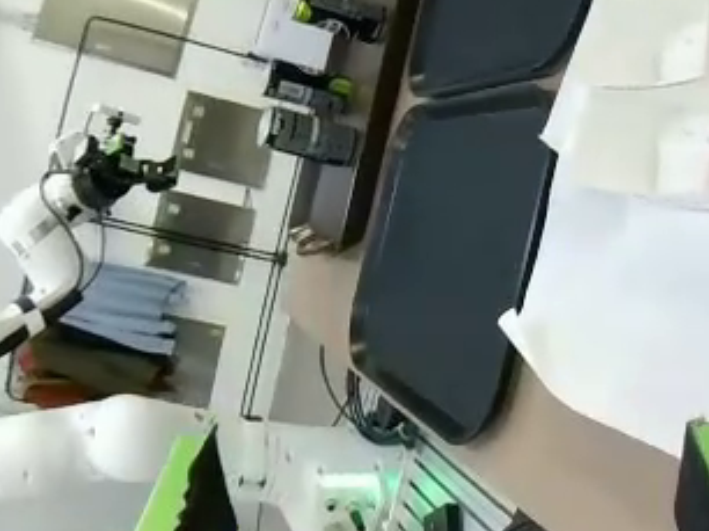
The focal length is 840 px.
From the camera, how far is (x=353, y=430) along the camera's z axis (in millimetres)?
1123

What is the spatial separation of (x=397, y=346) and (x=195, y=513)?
0.64 meters

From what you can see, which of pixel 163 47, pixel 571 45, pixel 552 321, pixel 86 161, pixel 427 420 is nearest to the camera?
pixel 552 321

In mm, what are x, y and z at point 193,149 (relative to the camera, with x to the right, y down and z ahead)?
(-740, -520, 3761)

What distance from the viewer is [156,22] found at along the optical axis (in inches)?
145.53

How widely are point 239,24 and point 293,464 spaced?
3054 millimetres

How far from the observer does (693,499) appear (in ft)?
0.39

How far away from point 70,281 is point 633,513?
3.247 ft

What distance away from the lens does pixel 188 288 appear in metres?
3.83

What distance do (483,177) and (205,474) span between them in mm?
548

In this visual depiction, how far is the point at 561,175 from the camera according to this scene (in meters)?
0.46

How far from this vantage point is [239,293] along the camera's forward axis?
3.89m

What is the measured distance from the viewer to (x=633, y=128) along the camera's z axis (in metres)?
0.40

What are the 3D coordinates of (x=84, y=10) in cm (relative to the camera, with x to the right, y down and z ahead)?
(-126.9, -115.5, 363.2)

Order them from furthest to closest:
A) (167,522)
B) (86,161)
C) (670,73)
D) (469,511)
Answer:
(86,161), (469,511), (670,73), (167,522)

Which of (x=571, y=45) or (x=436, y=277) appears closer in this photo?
(x=571, y=45)

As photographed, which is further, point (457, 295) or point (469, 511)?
point (469, 511)

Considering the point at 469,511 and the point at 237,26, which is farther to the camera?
the point at 237,26

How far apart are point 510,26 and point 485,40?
45 millimetres

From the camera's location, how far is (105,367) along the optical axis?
3796 mm

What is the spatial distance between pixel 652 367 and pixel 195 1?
366.5 centimetres

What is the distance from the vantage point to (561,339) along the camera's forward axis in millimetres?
439

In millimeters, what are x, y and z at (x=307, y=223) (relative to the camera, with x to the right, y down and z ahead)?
(-66, -57, 1149)
